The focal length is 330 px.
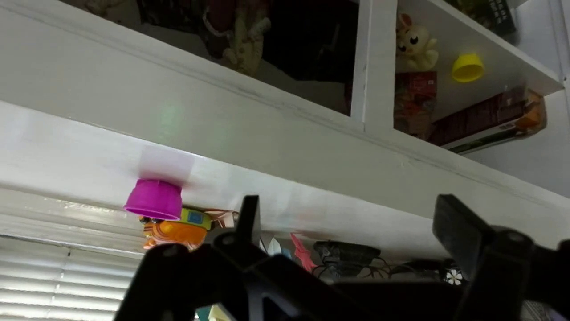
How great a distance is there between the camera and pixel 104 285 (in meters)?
0.591

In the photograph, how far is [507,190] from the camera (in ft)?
1.379

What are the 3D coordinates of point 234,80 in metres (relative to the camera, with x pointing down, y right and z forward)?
(-0.074, -0.047, 0.296)

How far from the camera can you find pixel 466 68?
2.079ft

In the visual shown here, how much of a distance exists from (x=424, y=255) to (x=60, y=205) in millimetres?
671

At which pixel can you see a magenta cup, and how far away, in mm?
[155, 199], 330 mm

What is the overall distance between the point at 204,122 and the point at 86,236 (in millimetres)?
442

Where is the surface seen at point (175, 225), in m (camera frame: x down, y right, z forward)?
(0.089, -0.159, 0.465)

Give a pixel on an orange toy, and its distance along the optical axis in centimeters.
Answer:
[175, 233], 46.7 centimeters

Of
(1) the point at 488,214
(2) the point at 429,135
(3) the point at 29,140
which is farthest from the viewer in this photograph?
(2) the point at 429,135

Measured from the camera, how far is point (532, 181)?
704 mm

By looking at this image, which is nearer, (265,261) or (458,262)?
(265,261)

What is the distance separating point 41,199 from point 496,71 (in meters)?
0.884

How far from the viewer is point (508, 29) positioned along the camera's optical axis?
75.7cm

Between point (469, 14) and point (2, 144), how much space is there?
0.861 m

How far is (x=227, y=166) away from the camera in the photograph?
263mm

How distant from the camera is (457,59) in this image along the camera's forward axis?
0.649 m

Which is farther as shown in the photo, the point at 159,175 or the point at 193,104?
the point at 159,175

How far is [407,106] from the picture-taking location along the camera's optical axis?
0.735 m
